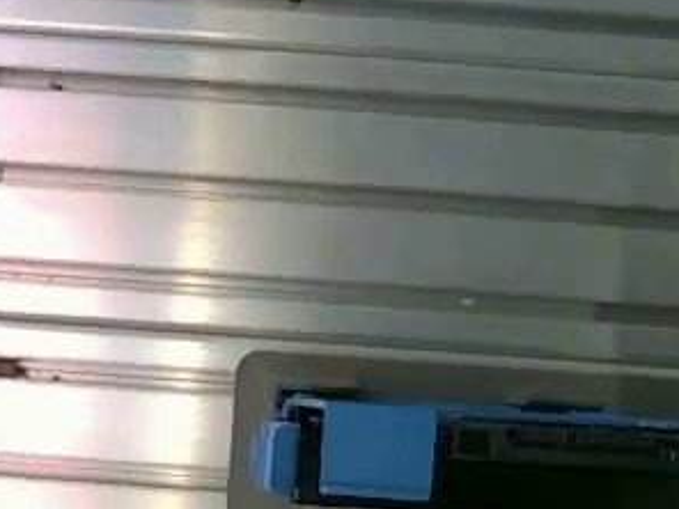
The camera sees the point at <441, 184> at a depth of 0.381 m.
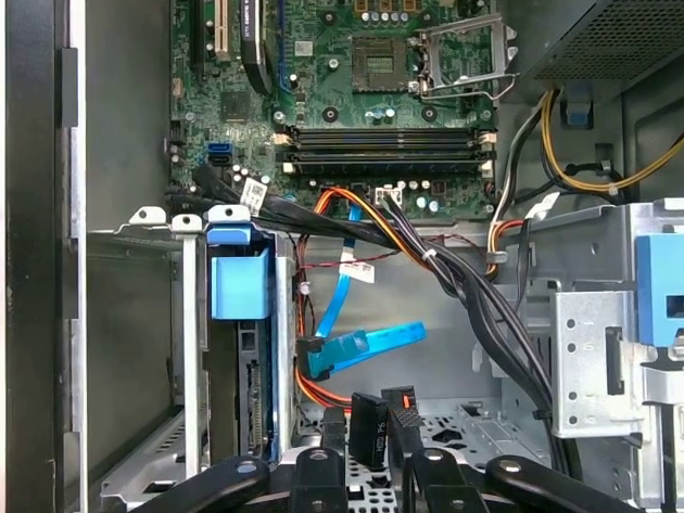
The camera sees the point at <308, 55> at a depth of 0.327 m.
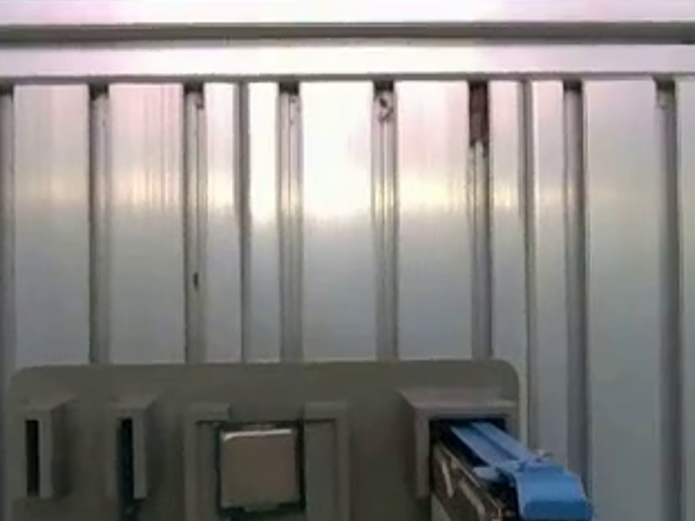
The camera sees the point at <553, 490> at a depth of 0.209 m.
